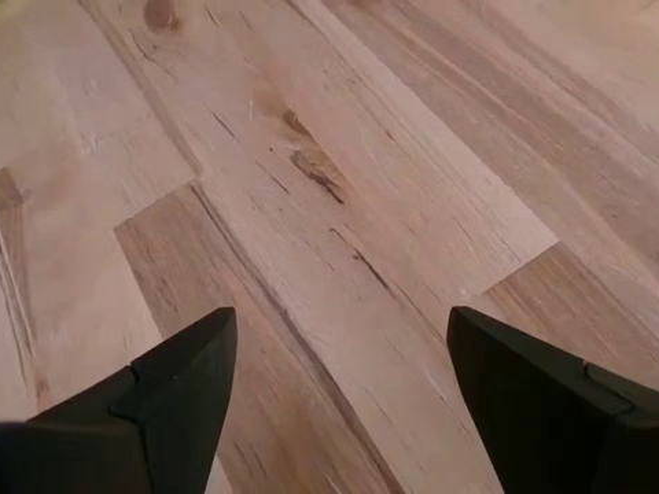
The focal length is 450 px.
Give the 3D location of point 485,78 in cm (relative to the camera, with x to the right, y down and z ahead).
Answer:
(6.2, -6.7, 17.9)

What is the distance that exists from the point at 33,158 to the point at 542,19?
230mm

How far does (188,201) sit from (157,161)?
27mm

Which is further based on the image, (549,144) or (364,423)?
(549,144)

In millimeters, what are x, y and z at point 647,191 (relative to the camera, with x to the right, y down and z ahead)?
(107, -19, 153)

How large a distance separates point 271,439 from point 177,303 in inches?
2.29

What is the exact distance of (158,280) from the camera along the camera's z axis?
0.162m

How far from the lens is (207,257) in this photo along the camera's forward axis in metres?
0.164

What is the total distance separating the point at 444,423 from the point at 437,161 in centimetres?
9.2

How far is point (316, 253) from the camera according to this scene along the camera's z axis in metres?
0.159

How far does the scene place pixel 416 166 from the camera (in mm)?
167

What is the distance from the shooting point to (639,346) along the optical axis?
0.135 meters

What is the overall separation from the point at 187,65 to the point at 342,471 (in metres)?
0.183

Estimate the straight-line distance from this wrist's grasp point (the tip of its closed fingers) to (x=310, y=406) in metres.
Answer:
0.044

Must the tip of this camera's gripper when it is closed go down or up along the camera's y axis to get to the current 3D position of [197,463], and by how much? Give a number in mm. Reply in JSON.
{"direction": "down", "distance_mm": 20}

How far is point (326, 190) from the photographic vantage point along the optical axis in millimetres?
168

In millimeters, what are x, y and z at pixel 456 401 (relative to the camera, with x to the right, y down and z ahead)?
(38, 46, 135)

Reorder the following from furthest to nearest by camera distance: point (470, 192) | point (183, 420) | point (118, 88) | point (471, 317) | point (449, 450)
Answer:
point (118, 88)
point (470, 192)
point (449, 450)
point (471, 317)
point (183, 420)

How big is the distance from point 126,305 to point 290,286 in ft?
0.203

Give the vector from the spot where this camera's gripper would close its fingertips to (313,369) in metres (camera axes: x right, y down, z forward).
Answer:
(-0.010, 0.021, 0.033)

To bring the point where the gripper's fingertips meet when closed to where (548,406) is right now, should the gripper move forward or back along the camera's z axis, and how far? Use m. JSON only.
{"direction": "back", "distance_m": 0.039}

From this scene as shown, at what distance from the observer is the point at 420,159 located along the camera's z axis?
0.168 meters

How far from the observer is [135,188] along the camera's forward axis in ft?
0.590

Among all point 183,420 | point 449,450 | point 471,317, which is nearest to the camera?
point 183,420

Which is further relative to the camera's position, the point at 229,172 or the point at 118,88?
the point at 118,88

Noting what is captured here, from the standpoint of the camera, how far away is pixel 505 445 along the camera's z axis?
0.272 ft

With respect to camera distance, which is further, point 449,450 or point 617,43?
point 617,43
